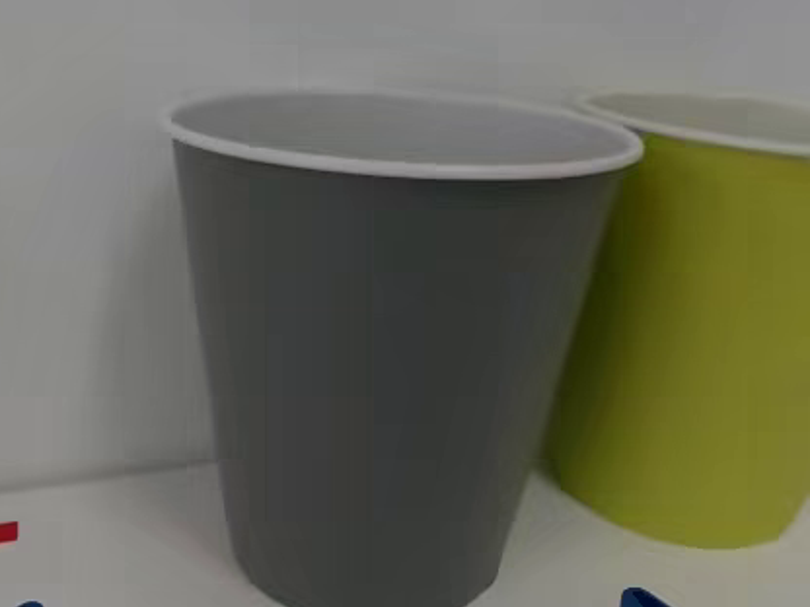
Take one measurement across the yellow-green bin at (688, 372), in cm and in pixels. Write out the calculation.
True size ≈ 28.3 cm
Opposite edges: (675, 542), (692, 99)
Size in pixels = √((692 - 675)² + (542 - 99)²) = 443 px
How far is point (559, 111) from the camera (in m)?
0.382
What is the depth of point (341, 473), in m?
0.332
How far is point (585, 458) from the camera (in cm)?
47.0
